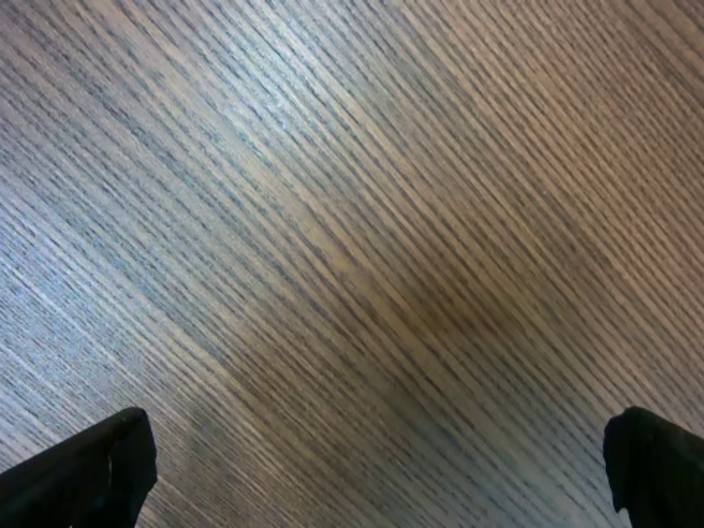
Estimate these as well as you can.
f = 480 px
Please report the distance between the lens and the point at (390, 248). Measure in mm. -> Approximately 120 mm.
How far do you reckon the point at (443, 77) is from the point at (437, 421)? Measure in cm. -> I'd say 8.8 cm.
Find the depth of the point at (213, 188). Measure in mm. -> Its depth is about 120 mm.
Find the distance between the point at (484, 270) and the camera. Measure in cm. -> 12.0 cm.
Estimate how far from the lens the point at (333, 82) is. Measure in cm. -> It's about 11.7 cm away.
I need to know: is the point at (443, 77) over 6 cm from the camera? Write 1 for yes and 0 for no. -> 1
